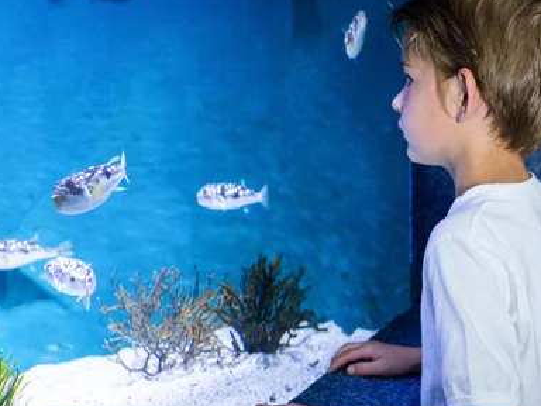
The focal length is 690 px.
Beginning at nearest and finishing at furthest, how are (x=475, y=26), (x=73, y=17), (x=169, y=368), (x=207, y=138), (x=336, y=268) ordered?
(x=475, y=26) < (x=73, y=17) < (x=169, y=368) < (x=207, y=138) < (x=336, y=268)

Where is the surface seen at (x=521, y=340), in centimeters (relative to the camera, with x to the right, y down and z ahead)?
(50, 27, 138)

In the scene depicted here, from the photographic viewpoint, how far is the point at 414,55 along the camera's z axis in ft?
5.17

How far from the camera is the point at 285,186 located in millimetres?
4718

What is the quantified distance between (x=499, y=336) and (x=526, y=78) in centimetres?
56

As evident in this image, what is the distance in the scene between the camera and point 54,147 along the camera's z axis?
256 cm

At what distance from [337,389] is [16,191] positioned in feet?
4.28

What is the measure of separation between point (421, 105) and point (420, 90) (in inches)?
1.2

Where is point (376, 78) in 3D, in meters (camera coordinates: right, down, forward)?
(0.68, -0.79, 4.46)

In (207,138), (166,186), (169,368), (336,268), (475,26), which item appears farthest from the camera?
(336,268)

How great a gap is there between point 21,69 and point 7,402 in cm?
112

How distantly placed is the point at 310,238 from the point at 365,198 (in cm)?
54

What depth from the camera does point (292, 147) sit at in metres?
4.68

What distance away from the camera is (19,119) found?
95.9 inches

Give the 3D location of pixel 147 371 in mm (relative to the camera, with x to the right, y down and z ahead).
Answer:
(-482, 658, 2682)

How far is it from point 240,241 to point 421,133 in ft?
10.1

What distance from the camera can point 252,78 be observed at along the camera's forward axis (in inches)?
166

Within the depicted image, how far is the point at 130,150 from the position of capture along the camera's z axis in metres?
3.04

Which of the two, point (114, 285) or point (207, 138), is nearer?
point (114, 285)

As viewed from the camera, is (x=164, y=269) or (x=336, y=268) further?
(x=336, y=268)

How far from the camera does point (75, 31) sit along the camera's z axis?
241 cm

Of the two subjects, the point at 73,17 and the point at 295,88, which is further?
the point at 295,88

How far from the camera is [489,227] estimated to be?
1382 mm
